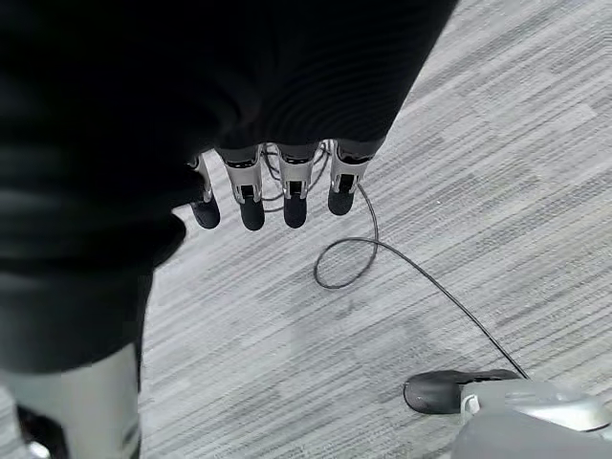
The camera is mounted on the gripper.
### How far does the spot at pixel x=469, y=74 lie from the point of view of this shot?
63.1 cm

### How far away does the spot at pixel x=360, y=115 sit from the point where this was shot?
8.2 cm

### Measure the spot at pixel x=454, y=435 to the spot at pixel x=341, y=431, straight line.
20.8 cm

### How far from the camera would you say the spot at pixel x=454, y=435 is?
55.0 cm

